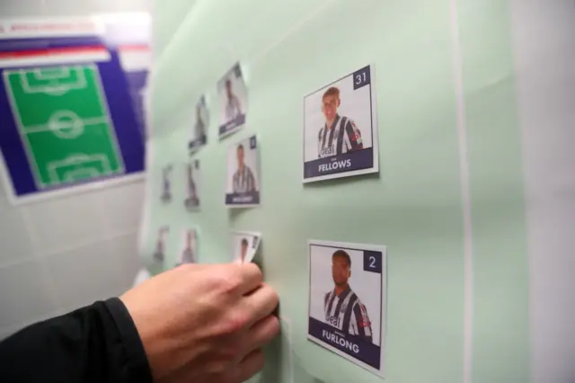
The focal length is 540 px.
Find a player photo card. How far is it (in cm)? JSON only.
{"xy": [349, 301], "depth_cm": 38.3}
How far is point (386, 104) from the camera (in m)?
0.360
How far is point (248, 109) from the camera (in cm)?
48.9
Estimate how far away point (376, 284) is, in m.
0.366
